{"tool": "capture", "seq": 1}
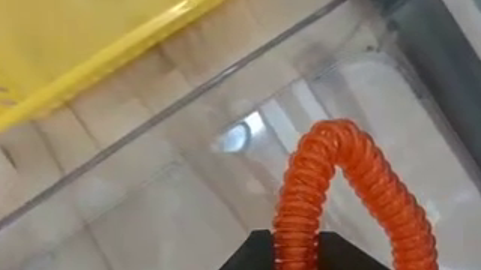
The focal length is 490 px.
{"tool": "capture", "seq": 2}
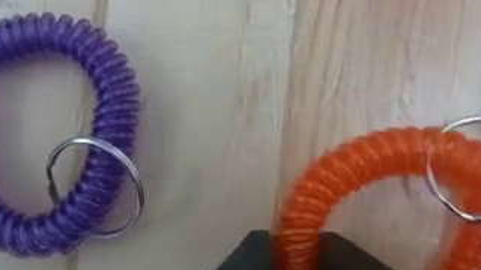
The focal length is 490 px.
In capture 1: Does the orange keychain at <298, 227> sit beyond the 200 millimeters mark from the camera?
nope
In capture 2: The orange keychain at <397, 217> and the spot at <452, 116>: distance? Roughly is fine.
Best guess: 25 millimeters.
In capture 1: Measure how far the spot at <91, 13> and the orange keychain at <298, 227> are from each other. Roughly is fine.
I get 166 millimeters.
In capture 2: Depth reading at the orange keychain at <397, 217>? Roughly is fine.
106 millimeters.
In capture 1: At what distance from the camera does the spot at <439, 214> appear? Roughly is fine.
232 millimeters.
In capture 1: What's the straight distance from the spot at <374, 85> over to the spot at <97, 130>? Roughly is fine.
That's roughly 133 millimeters.
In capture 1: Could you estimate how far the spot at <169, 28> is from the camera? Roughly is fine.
Looks like 184 millimeters.
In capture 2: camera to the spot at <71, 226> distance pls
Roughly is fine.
Approximately 105 millimeters.
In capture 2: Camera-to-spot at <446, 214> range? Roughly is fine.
The depth is 105 millimeters.
